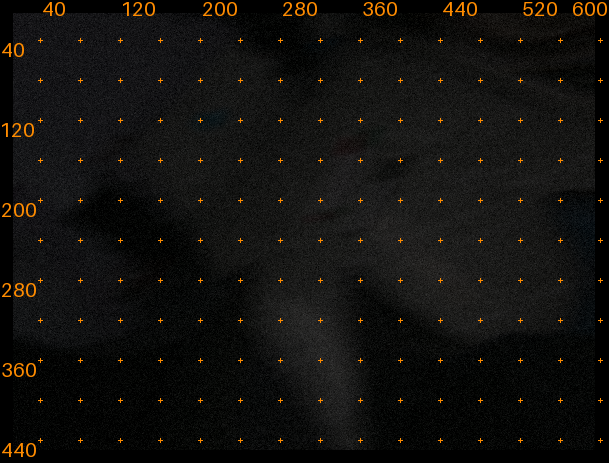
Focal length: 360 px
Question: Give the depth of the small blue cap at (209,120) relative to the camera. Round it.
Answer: 23 inches.

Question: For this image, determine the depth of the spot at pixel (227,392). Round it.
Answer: 4 inches.

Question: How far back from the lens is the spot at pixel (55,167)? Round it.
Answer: 15 inches.

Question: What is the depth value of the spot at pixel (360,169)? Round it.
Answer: 18 inches.

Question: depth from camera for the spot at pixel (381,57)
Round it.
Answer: 20 inches.

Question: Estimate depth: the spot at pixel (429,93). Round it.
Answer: 18 inches.

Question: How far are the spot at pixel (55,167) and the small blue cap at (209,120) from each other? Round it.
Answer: 11 inches.

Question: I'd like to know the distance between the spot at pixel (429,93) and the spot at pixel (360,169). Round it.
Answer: 5 inches.

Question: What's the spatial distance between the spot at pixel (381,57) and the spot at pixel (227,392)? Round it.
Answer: 20 inches.

